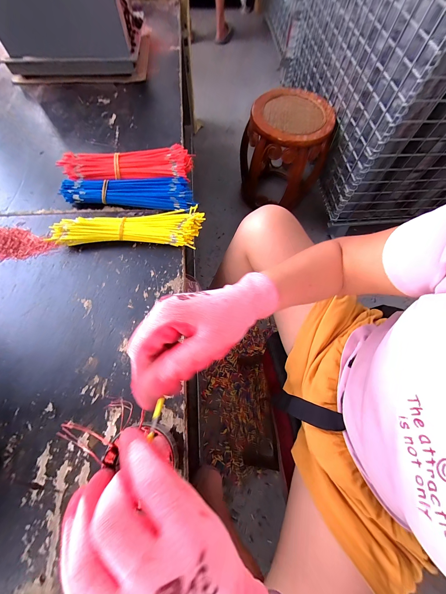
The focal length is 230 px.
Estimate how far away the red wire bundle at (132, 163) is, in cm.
49.0
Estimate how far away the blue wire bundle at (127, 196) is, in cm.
46.8
